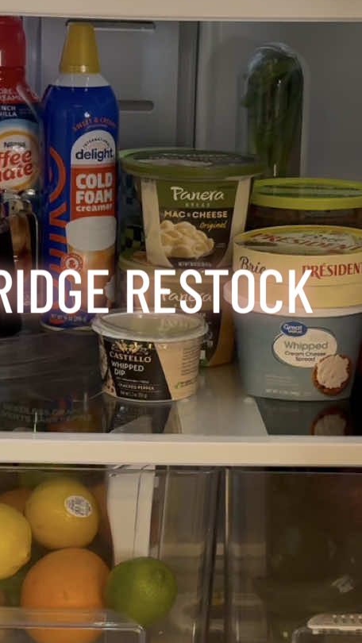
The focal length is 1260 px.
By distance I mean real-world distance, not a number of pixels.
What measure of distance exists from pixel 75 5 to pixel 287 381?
1.30ft

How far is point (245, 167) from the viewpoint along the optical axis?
1235 mm

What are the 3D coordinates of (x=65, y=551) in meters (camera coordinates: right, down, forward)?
(-0.10, 0.21, 1.14)

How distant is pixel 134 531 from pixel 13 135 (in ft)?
1.35

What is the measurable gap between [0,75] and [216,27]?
346 mm

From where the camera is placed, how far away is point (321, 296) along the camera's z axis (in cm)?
114

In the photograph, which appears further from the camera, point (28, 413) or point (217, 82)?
point (217, 82)

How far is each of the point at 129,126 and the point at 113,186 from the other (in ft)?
1.03

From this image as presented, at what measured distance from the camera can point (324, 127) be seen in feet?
5.10

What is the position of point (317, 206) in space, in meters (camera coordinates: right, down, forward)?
(0.13, -0.11, 1.25)

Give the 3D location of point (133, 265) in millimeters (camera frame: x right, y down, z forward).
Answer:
(-46, -55, 1234)

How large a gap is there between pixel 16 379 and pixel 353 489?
33 cm

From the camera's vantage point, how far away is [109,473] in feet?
3.71

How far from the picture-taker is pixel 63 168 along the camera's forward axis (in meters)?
1.21

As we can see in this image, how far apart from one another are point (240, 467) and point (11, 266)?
29 cm

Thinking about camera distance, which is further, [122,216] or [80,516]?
[122,216]

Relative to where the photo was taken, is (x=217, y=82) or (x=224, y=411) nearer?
(x=224, y=411)

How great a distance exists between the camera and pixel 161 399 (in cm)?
115

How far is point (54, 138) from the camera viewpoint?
1.22m

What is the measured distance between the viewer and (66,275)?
1.23 meters

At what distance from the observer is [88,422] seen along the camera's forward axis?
1.13m
